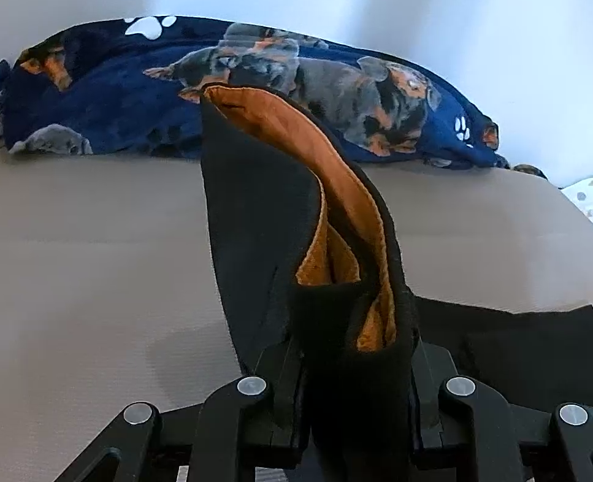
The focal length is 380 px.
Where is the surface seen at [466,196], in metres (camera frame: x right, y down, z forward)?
(0.283, -0.073, 0.579)

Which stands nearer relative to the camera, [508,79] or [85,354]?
[85,354]

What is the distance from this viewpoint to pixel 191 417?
0.254 feet

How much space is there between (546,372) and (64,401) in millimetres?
432

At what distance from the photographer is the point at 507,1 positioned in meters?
0.554

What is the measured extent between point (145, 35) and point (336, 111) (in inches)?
12.84

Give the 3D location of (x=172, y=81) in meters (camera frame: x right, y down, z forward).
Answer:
(-0.172, -0.207, 0.453)

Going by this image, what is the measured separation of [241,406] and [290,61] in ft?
1.709

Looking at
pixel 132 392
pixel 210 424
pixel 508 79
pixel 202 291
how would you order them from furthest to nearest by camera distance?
1. pixel 508 79
2. pixel 202 291
3. pixel 132 392
4. pixel 210 424

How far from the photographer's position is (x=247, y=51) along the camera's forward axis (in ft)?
1.661

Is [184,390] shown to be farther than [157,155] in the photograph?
No

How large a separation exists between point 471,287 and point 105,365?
39.2cm

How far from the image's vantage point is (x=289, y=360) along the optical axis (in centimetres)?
8.9

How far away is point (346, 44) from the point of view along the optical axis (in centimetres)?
60.0

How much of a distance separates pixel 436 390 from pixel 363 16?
65.6 cm

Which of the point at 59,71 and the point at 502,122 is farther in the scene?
the point at 502,122

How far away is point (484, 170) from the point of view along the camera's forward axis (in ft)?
2.234

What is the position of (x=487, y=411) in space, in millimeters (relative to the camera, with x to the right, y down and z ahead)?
(38, 36, 64)

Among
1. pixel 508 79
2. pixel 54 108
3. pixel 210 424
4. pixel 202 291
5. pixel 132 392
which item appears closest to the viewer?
pixel 210 424

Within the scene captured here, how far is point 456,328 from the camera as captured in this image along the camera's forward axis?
1.098ft

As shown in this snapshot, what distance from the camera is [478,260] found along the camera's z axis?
45.1cm

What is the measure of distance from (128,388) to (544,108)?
98.3cm

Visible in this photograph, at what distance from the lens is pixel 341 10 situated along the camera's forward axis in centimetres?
55.8
